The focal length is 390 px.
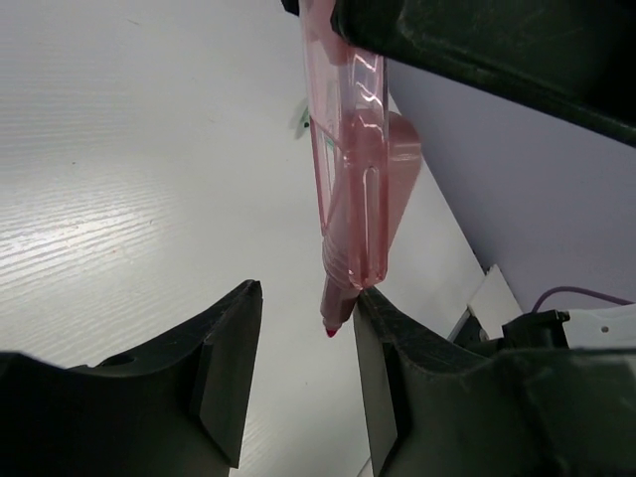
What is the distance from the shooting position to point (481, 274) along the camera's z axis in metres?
0.688

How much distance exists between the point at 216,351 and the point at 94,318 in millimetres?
194

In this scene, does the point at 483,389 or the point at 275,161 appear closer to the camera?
the point at 483,389

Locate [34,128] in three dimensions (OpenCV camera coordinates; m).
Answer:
(-0.189, -0.076, 0.254)

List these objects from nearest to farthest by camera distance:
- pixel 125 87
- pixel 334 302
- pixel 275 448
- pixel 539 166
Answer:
pixel 334 302, pixel 275 448, pixel 125 87, pixel 539 166

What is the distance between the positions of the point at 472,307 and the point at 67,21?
59.6 cm

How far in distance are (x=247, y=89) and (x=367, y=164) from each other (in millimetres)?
383

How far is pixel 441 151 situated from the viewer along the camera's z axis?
0.735 metres

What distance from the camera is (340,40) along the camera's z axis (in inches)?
2.47

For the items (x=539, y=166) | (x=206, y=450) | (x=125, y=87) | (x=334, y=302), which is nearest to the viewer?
(x=206, y=450)

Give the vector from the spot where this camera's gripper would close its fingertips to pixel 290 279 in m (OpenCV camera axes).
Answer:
(-0.022, 0.017, 0.216)

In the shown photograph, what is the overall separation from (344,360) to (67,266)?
247 millimetres

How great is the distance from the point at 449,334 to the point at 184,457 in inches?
20.07

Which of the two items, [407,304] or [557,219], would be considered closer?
[407,304]

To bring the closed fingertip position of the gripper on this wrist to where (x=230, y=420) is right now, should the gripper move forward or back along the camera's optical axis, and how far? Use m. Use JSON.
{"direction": "back", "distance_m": 0.049}

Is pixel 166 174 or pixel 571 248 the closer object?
pixel 166 174

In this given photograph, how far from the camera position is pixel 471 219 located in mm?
742

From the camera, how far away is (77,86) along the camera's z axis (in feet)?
0.934

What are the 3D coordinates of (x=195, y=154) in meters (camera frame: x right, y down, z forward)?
(-0.110, -0.078, 0.340)

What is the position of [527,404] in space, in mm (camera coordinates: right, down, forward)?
(17, 13, 31)

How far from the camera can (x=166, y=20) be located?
1.225 feet

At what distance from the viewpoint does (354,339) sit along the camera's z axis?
1.299 feet

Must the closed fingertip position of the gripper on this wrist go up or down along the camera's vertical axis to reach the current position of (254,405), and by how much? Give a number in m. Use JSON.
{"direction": "down", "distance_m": 0.106}

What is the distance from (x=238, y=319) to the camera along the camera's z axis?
11.0 cm

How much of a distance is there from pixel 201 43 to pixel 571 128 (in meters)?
0.564

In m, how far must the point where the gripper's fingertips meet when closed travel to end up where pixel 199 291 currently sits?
0.171

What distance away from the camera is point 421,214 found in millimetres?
607
